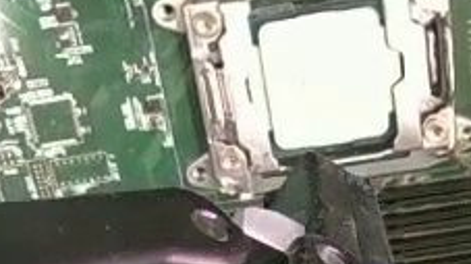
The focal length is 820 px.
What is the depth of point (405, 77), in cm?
26.9
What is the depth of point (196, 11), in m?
0.261
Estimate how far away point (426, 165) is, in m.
0.290
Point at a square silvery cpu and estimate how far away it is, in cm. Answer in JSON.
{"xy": [328, 82], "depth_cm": 26.9}
